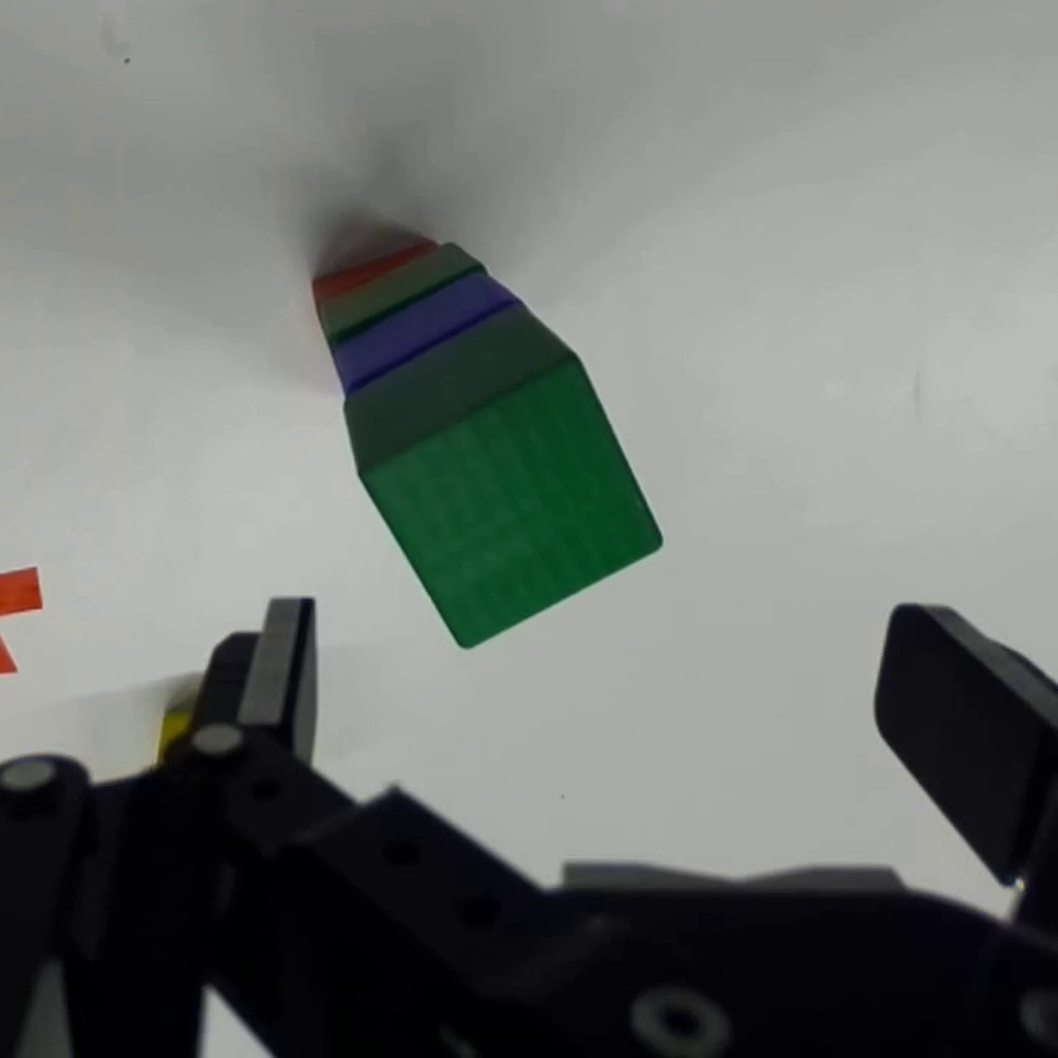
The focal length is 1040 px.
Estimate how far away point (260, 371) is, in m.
0.40
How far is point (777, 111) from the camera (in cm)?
38.8
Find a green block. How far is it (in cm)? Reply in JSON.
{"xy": [498, 478], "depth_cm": 20.8}
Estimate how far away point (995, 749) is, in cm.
13.3
